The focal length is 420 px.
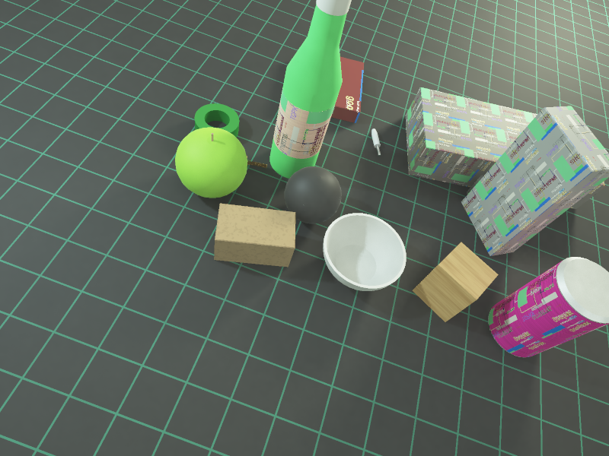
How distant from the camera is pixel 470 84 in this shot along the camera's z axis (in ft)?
2.384

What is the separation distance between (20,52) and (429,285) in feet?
1.982

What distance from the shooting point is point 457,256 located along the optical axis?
44.4 cm

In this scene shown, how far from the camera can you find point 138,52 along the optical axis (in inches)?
23.99

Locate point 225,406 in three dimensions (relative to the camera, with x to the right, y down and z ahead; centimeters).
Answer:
(-7.2, 16.3, 38.7)

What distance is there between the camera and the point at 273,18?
717 millimetres

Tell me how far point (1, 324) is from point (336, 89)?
15.37 inches

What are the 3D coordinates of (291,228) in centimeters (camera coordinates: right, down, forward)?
(-1.4, 0.0, 44.8)

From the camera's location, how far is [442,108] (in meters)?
0.587

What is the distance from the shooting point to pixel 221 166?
17.68 inches

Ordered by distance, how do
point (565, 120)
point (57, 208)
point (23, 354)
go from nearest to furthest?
point (23, 354)
point (565, 120)
point (57, 208)

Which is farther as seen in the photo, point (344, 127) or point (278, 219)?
point (344, 127)

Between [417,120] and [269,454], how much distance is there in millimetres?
453

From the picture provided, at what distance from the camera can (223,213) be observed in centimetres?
44.1

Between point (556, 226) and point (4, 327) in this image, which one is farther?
point (556, 226)

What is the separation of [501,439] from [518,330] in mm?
108

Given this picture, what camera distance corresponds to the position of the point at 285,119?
18.46 inches
